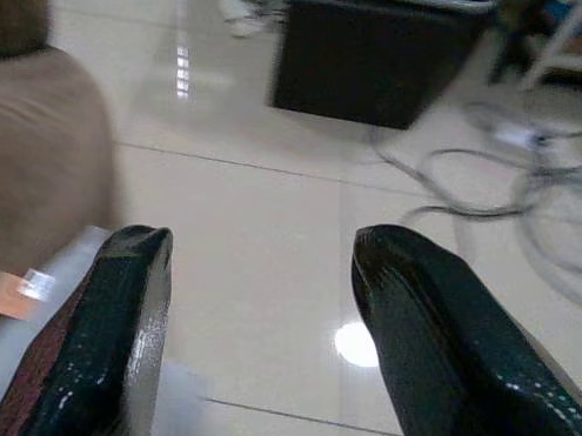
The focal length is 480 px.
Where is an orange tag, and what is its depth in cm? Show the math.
Pixel: (4, 297)
Opposite edges: (2, 314), (20, 277)
Size in pixels = sqrt((20 - 2)^2 + (314 - 277)^2) = 41 px
True size ≈ 4.1 cm
Depth = focal length * true size / size in pixels = 480 * 4.1 / 41 = 48.0 cm
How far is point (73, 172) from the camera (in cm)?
61.6
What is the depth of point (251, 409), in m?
0.80
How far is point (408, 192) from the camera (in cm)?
108.8
